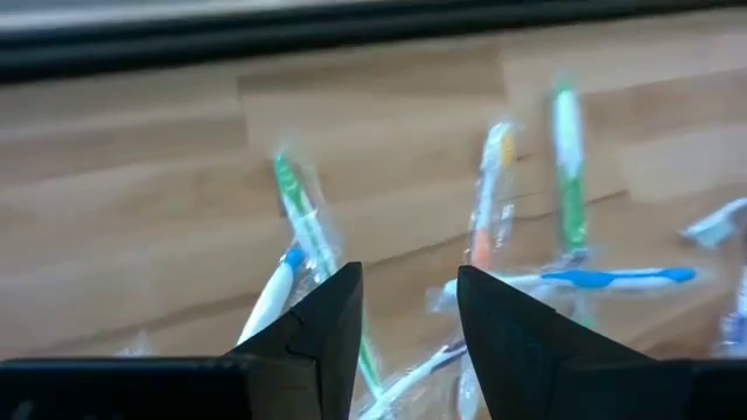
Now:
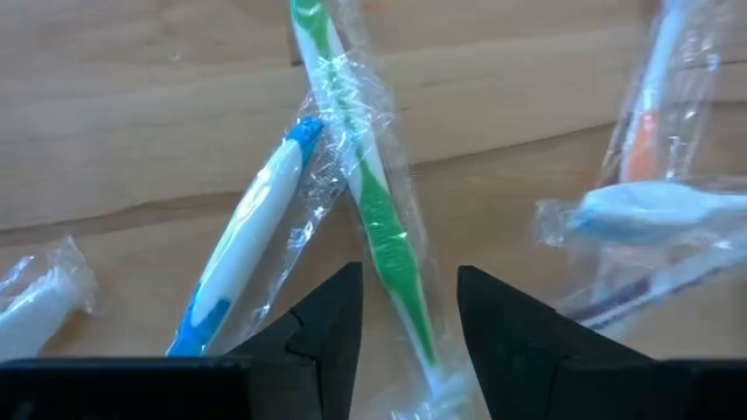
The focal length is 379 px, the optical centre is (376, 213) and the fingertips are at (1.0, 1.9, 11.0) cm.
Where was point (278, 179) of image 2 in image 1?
[279, 285]
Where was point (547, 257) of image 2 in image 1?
[432, 319]
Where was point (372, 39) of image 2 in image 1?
[327, 199]
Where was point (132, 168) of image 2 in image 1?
[183, 285]
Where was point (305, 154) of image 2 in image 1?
[295, 271]
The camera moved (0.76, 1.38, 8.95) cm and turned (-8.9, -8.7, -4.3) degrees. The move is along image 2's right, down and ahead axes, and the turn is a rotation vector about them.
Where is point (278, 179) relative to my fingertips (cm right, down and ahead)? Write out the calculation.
Same point in image 1: (279, 285)
Lens distortion: small
Corrected for the turn = (279, 285) rotated by (8.9, 8.7, 4.3) degrees = (337, 219)
Parallax in x = 337 - 278 = 59 px
Pixels from centre = 337 - 376 = -39 px
Depth = (focal length × move right - pixels from centre × move ahead) / parallax = (379 × 0.76 - (-39) × 8.95) / 59 = (288.04 - (-349.05)) / 59 = 637.09 / 59 = 10.8 cm
Right of the camera = (x - centre x) × depth / focal length = (278 - 376) × 10.8 / 379 = -2.8 cm
Down from the camera = (y - centre y) × depth / focal length = (179 - 213) × 10.8 / 379 = -1.0 cm
Offset = (right, down, depth) - fingertips = (-2.8, -1.0, 10.8) - (1.0, 1.9, 11.0) = (-3.8, -2.9, -0.2) cm
Between the fingers? no
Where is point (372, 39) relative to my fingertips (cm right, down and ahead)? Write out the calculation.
Same point in image 1: (327, 199)
Lens distortion: small
Corrected for the turn = (327, 199) rotated by (8.9, 8.7, 4.3) degrees = (388, 138)
Parallax in y = 138 - 39 = 99 px
Pixels from centre = 138 - 213 = -75 px
Depth = (focal length × move down - pixels from centre × move ahead) / parallax = (379 × 1.38 - (-75) × 8.95) / 99 = (523.02 - (-671.25)) / 99 = 1194.27 / 99 = 12.1 cm
Right of the camera = (x - centre x) × depth / focal length = (372 - 376) × 12.1 / 379 = -0.1 cm
Down from the camera = (y - centre y) × depth / focal length = (39 - 213) × 12.1 / 379 = -5.6 cm
Offset = (right, down, depth) - fingertips = (-0.1, -5.6, 12.1) - (1.0, 1.9, 11.0) = (-1.1, -7.5, 1.1) cm
Between the fingers? no
